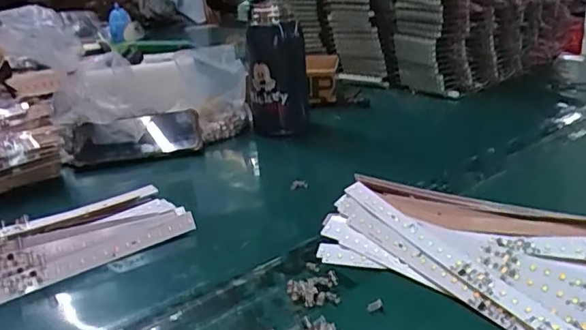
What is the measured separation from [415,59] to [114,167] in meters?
0.493

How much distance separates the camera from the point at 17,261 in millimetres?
440

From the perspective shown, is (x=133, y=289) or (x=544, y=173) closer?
(x=133, y=289)

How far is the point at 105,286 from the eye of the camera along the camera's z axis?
17.31 inches

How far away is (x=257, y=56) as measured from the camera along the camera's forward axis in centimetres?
71.1

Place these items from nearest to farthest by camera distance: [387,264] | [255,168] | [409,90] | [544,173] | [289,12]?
[387,264] < [544,173] < [289,12] < [255,168] < [409,90]

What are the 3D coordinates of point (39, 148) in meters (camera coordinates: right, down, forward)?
(-0.279, -0.018, 0.594)

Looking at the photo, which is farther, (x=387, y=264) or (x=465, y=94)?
(x=465, y=94)

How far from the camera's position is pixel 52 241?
0.465 m

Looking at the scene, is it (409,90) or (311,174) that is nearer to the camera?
(311,174)

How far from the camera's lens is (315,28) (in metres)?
1.023

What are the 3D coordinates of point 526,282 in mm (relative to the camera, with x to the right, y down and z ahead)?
(157, 79, 363)

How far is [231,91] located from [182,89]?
0.089 meters

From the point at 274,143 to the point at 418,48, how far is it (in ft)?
0.963

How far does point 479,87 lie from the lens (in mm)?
855

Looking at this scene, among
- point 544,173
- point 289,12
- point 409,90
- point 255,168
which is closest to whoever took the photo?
point 544,173

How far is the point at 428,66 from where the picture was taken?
0.848 meters

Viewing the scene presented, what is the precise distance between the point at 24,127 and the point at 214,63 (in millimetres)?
267

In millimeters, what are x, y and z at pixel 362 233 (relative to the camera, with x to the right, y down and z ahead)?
(58, 57, 447)

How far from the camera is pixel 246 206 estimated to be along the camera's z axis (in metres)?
0.814

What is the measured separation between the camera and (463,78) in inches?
33.47

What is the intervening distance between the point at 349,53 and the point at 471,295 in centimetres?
68.1

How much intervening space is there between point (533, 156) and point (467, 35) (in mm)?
300
